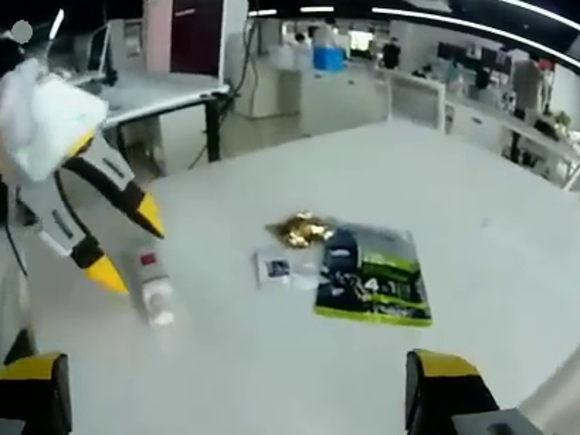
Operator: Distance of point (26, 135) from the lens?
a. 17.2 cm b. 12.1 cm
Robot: b.
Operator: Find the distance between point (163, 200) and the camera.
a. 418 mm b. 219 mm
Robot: a.
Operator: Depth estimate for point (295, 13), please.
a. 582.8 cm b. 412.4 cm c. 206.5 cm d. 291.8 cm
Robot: b.
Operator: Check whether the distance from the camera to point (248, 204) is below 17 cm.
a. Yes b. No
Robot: b.
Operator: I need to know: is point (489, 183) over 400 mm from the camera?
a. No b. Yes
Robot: b.
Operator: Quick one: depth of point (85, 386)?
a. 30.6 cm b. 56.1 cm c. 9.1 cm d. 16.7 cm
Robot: d.
